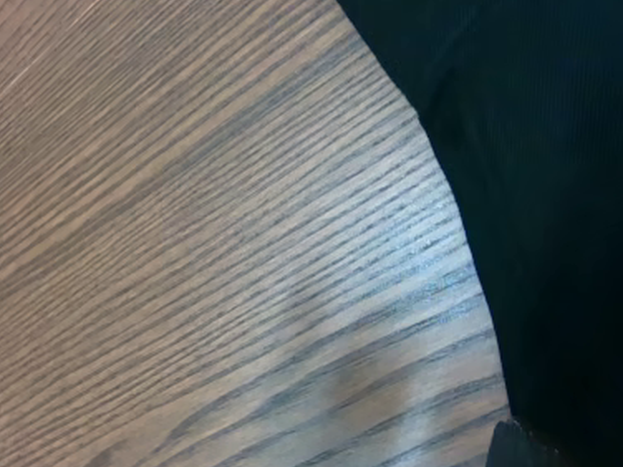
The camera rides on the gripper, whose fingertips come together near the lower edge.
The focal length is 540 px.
<question>to get to the black garment located at (x=575, y=60), which way does the gripper go and how far on each axis
(in meters) Answer in a sentence.</question>
<answer>It's 0.090 m to the right, 0.058 m up and 0.078 m forward.</answer>
